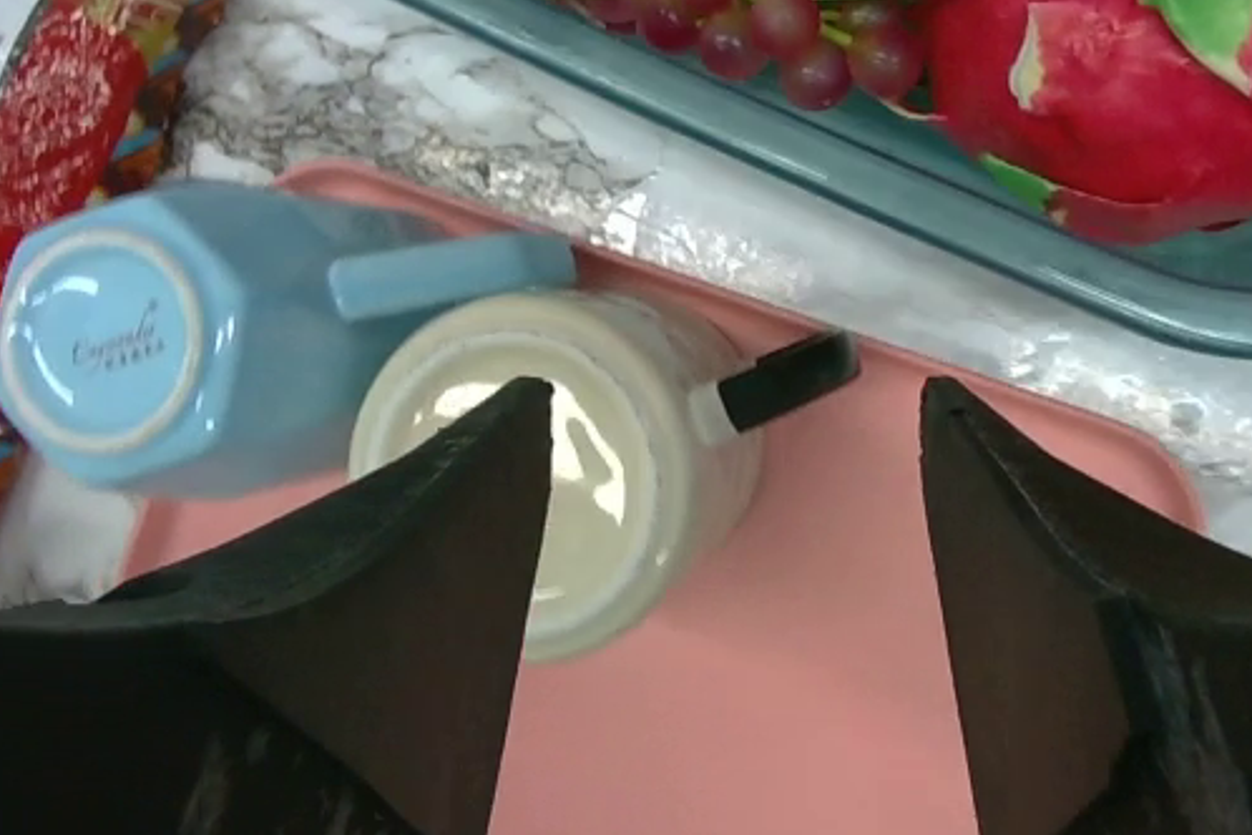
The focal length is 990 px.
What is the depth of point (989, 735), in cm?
10.1
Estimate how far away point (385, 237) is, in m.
0.258
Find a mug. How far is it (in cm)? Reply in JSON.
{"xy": [194, 335], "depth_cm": 20.1}
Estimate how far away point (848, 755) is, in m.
0.289
